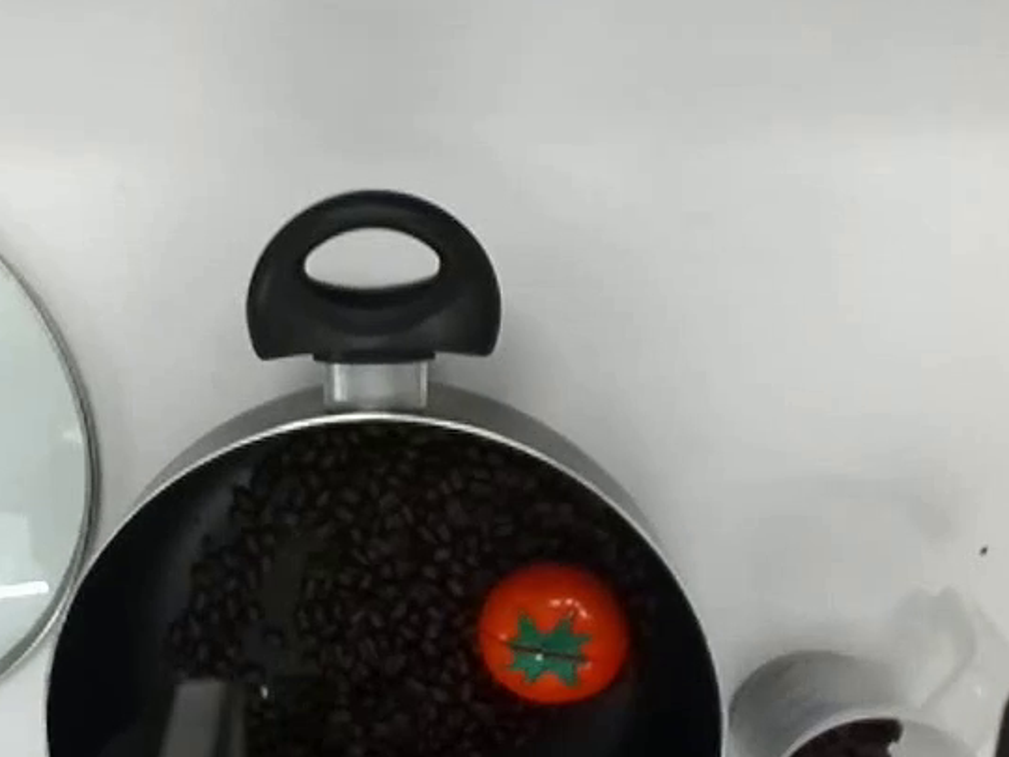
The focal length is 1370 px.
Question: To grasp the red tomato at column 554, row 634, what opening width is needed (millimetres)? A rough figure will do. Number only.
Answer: 61

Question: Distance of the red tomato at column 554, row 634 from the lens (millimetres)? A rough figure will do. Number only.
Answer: 544

